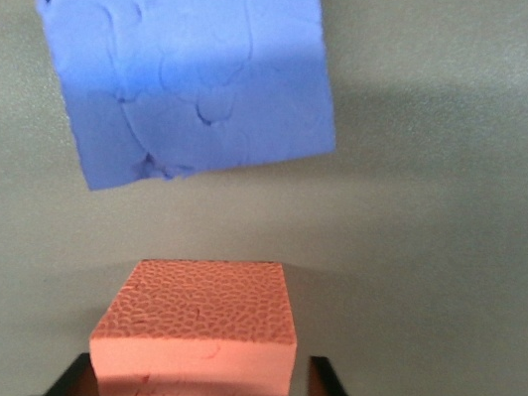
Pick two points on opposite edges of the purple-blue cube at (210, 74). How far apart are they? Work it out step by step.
Physical size ≈ 5.9 cm
Opposite edges: (62, 92), (325, 61)
Size in pixels = √((325 - 62)² + (92 - 61)²) = 265 px
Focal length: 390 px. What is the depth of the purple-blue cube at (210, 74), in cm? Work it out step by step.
Distance from the camera = focal length × physical size / size in pixels = 390 × 5.9 / 265 = 8.7 cm
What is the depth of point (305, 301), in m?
0.16
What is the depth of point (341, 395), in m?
0.12
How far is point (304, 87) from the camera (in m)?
0.09
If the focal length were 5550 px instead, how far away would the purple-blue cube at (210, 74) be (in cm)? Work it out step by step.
Distance from the camera = focal length × physical size / size in pixels = 5550 × 5.9 / 265 = 123.6 cm
